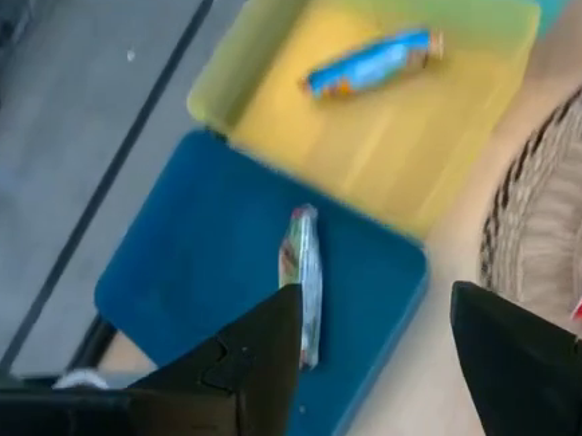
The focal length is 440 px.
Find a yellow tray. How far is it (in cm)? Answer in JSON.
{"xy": [384, 145], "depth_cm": 38.9}
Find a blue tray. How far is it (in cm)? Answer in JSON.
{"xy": [191, 274], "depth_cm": 42.8}
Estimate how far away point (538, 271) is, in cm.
31.6
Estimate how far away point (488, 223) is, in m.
0.340
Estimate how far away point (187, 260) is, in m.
0.434
